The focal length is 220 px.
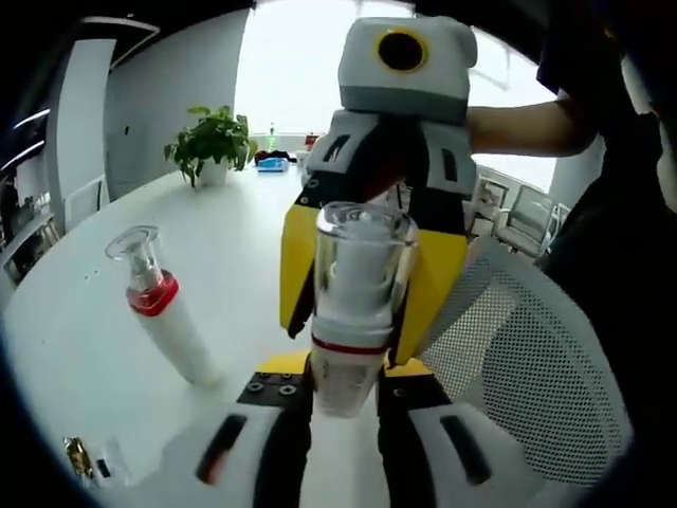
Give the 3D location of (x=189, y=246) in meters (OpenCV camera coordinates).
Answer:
(-0.316, -0.016, 0.384)

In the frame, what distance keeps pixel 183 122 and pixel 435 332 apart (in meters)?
2.945

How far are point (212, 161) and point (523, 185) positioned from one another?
259.3cm

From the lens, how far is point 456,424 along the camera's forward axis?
1.81 inches

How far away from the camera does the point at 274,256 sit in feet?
1.270

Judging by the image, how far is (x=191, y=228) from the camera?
0.450 m

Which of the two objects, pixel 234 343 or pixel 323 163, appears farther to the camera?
pixel 234 343

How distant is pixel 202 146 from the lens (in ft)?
2.054

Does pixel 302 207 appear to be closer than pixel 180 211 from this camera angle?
Yes

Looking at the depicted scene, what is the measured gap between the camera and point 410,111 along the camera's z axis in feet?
0.364

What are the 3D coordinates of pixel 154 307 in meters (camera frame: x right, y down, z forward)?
(-0.122, 0.035, 0.103)

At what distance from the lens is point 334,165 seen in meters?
0.103

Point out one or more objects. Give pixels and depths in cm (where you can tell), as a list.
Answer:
- mesh chair (529, 349)
- clear-capped bottle (358, 307)
- white table (233, 243): 41.0 cm

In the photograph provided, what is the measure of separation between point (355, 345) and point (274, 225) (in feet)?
1.523

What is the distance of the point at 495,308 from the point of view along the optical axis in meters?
0.175

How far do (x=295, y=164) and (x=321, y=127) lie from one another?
3.755 ft

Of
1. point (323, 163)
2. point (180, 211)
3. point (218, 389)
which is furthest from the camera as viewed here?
point (180, 211)

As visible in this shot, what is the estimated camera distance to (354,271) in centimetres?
6.3
